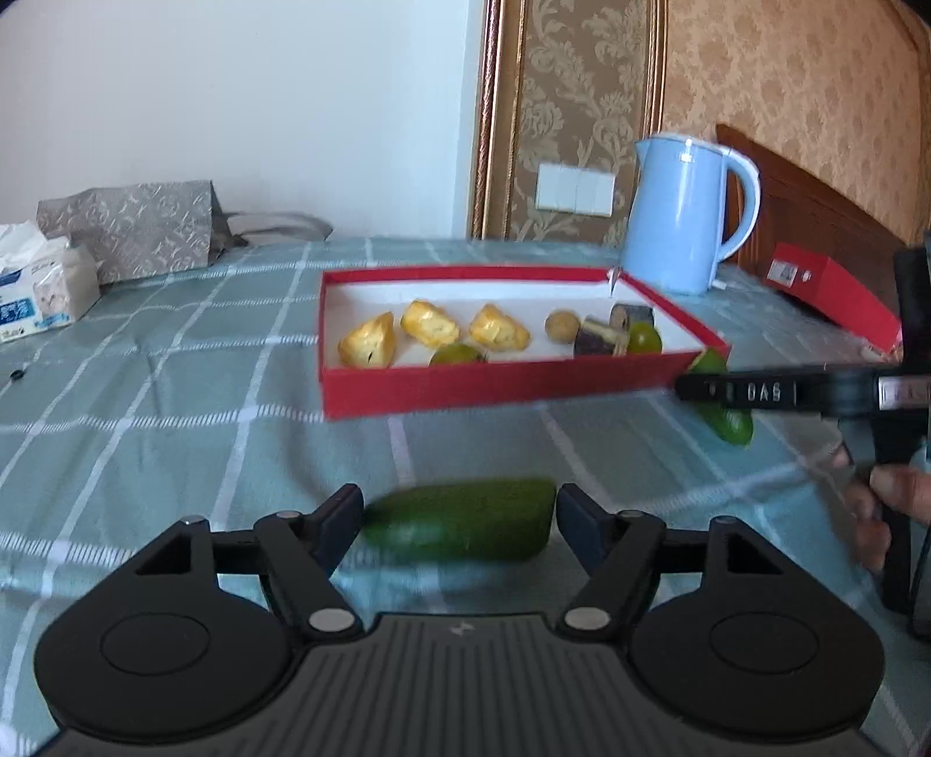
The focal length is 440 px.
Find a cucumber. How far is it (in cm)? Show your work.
Pixel: (480, 519)
Opposite edges: (458, 483), (459, 559)
Size in pixels = sqrt((459 - 458)**2 + (559 - 483)**2) = 76 px
True size ~ 2.5 cm
Distance from the camera = focal length * true size / size in pixels = 440 * 2.5 / 76 = 14.5 cm
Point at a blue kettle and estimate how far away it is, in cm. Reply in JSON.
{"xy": [670, 248], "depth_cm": 56.2}
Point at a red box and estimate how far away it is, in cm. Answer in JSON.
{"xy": [544, 371], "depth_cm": 26.3}
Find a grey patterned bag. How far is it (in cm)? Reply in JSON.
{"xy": [144, 229], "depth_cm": 43.2}
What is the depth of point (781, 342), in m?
0.44
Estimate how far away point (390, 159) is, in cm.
75.8
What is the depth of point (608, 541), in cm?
9.9
